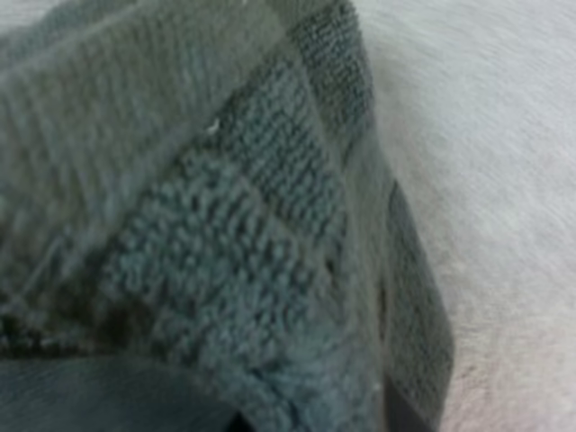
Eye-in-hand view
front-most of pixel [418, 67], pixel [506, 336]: pixel [418, 67]
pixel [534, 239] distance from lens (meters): 0.214
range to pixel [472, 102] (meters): 0.197
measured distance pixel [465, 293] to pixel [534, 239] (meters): 0.035
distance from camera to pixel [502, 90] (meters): 0.200
